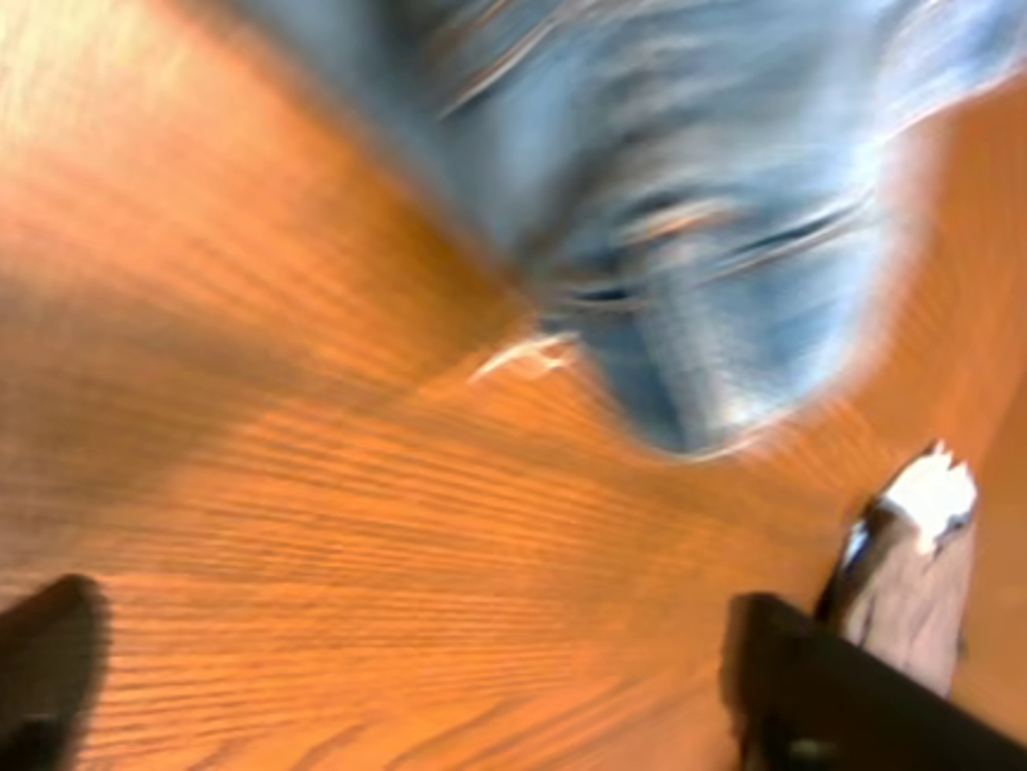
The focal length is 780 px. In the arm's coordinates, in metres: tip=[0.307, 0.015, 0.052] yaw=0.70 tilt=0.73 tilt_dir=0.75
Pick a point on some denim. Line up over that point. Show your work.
Denim: pixel (590, 148)
Where the gripper would land: (167, 411)
Offset right in the image ≈ 0.063 m
Offset up in the image ≈ 0.046 m
Image right, in the arm's axes = (cos(yaw), sin(yaw)) = (cos(0.70), sin(0.70)) = (0.765, 0.644)
Image up, in the arm's axes = (-sin(yaw), cos(yaw)) = (-0.644, 0.765)
Move = offset right · image right + offset up · image up = 0.063 · (0.765, 0.644) + 0.046 · (-0.644, 0.765) = (0.019, 0.076) m
Target = tip + move = (0.307, 0.015) + (0.019, 0.076) = (0.326, 0.091) m
Distance to move = √(0.019² + 0.076²) = 0.078 m
Already lined up (within 0.02 m)? 0.078 ≥ 0.02, so no
